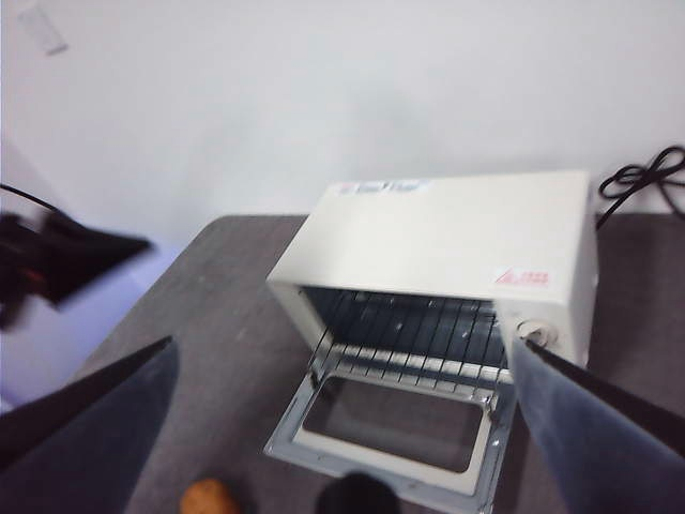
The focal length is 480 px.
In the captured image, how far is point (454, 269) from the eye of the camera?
0.51 m

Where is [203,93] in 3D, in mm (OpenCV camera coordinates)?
(-293, -322, 963)

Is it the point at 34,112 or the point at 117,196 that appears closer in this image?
the point at 34,112

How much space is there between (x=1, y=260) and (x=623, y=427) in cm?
47.8

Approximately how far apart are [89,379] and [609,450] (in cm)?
10.3

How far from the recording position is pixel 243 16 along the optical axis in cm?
80.7

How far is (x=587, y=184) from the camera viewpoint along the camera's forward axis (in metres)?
0.55

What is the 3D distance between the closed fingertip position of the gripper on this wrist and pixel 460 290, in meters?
0.37

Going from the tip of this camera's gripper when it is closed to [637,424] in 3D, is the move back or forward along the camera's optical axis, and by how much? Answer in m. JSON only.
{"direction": "back", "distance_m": 0.047}

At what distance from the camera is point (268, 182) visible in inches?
42.15

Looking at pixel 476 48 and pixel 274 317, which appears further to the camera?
pixel 274 317

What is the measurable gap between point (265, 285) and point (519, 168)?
509 mm

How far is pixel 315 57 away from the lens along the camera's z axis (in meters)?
0.80

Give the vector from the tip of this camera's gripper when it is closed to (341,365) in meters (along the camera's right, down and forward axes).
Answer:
(-0.013, 0.135, 0.565)

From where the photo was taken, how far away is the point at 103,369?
0.339 feet

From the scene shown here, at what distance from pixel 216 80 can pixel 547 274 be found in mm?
733

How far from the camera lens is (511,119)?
2.420ft

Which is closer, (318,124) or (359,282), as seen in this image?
(359,282)

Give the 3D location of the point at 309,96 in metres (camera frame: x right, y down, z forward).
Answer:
(-0.074, -0.284, 0.866)

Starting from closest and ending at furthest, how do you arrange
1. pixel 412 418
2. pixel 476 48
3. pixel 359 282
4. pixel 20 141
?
1. pixel 359 282
2. pixel 412 418
3. pixel 476 48
4. pixel 20 141

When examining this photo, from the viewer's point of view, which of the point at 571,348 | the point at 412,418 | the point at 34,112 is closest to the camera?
the point at 571,348

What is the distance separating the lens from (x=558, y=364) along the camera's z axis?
4.41 inches

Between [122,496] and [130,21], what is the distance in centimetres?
101.6

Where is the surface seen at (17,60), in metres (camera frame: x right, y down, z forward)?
(-0.775, -0.453, 1.118)

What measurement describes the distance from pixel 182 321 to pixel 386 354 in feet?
1.56

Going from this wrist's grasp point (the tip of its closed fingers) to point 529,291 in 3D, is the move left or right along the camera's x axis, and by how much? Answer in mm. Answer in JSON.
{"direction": "right", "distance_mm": 168}

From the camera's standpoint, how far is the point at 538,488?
0.52m
